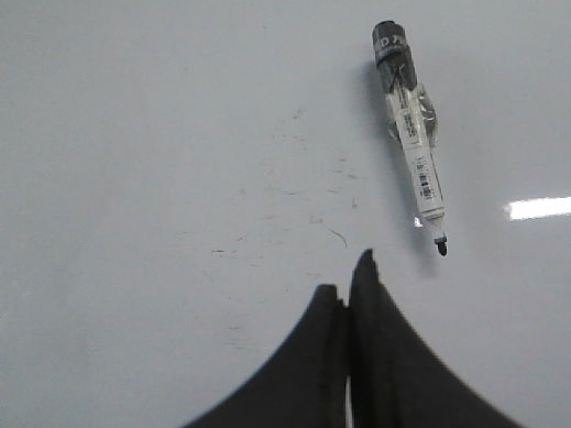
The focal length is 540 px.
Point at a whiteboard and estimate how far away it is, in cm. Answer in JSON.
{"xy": [132, 92], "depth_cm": 34.7}
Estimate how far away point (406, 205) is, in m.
0.327
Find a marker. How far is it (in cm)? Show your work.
Position in the image: (410, 134)
Endpoints: (391, 21), (440, 254)
Apparent span = sqrt((440 - 391)**2 + (254 - 21)**2) = 238 px
Real span ~ 13.6 cm
Depth = focal length * real span / apparent span = 540 * 13.6 / 238 = 30.9 cm
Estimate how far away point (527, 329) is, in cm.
31.5
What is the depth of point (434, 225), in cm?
30.6
